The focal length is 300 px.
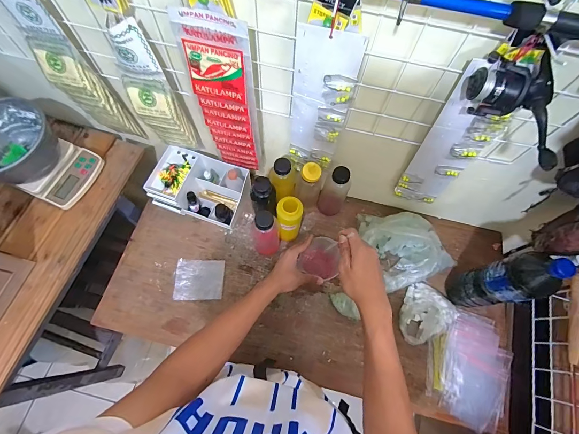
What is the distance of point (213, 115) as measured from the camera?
0.593m

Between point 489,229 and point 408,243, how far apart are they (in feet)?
0.811

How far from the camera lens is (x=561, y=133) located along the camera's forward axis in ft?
1.591

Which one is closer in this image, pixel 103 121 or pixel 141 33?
pixel 141 33

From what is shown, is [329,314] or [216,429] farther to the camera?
[329,314]

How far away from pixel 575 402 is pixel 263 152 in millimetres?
840

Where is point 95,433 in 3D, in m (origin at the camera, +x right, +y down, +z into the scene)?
(-0.175, 0.195, 0.269)

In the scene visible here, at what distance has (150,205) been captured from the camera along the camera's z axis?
32.21 inches

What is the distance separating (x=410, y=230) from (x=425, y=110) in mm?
347

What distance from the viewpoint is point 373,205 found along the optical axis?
0.846m

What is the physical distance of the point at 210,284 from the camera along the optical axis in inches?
29.31

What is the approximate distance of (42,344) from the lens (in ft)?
3.992

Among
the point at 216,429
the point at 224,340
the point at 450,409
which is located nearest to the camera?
the point at 216,429

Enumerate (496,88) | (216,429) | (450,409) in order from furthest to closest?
(450,409) → (496,88) → (216,429)

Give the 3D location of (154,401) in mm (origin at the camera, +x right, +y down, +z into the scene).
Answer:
(-159, 217, 351)

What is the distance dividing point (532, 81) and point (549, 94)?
0.086 ft

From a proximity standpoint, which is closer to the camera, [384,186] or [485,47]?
[485,47]

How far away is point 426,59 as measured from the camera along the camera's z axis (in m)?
0.442

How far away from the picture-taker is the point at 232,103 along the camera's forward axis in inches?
21.58

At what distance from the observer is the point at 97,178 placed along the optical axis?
75.7cm

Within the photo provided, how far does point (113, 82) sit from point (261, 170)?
15.43 inches

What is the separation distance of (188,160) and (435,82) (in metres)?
0.594

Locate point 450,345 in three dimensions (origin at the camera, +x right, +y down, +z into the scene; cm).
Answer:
(38.7, 30.7, 71.5)
